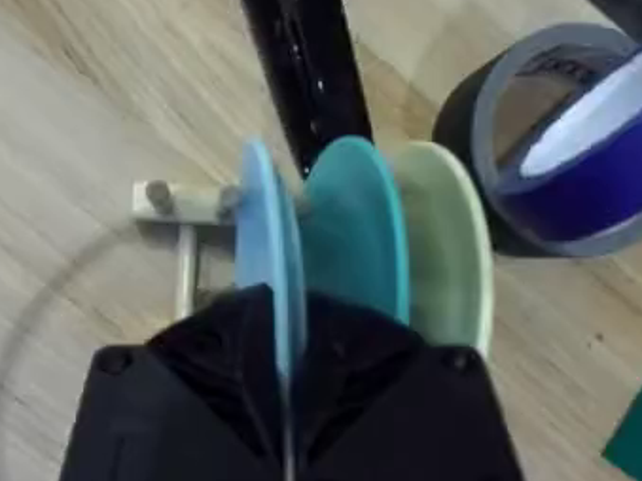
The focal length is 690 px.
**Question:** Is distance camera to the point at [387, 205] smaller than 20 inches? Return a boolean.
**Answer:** true

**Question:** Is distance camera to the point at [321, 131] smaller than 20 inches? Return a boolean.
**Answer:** true

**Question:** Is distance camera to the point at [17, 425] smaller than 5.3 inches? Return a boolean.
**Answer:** false

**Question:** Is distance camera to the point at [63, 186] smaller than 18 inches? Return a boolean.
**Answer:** true

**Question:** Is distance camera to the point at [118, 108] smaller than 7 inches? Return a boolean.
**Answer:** false

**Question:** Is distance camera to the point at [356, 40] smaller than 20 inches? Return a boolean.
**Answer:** true

